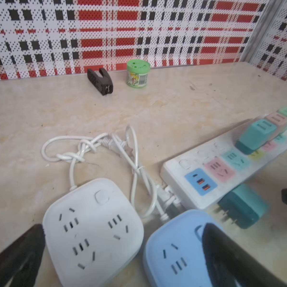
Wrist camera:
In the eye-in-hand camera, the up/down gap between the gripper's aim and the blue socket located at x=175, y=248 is 8.4 centimetres down.
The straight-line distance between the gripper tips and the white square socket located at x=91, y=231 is 9.9 centimetres.
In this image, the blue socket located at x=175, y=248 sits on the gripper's right.
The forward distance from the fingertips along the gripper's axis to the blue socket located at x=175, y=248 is 4.4 centimetres.
